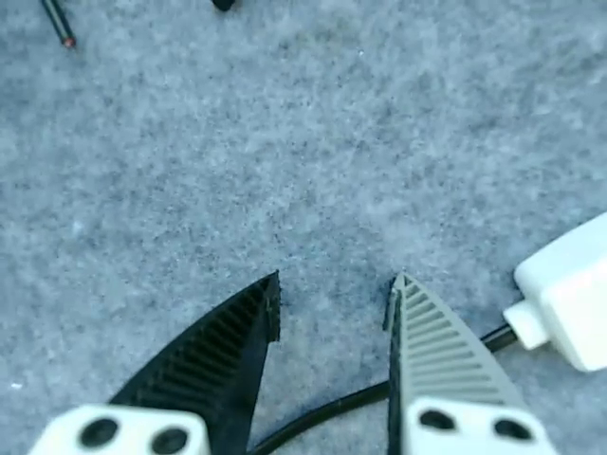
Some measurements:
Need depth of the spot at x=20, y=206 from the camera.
12.1 cm
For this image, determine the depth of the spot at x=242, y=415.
9.4 cm
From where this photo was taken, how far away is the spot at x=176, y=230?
11.9 cm
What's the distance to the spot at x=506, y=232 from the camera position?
11.2 cm
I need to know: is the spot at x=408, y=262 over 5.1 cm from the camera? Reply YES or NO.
YES
